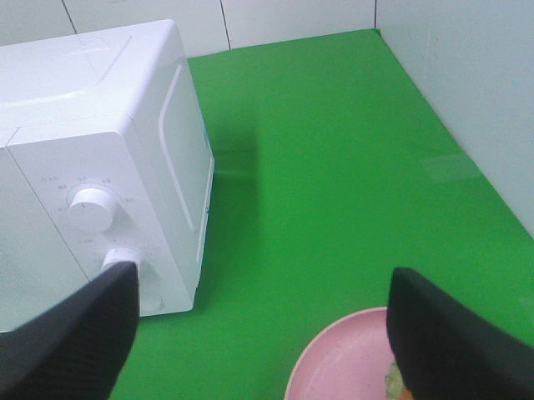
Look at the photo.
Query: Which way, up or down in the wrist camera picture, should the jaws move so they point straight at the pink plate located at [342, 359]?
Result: down
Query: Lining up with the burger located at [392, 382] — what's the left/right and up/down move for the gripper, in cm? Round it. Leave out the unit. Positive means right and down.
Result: [10, 20]
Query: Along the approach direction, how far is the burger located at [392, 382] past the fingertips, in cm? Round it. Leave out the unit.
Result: 17
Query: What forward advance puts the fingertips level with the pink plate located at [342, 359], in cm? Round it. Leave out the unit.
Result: 20
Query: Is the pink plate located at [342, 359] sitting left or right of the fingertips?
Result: right
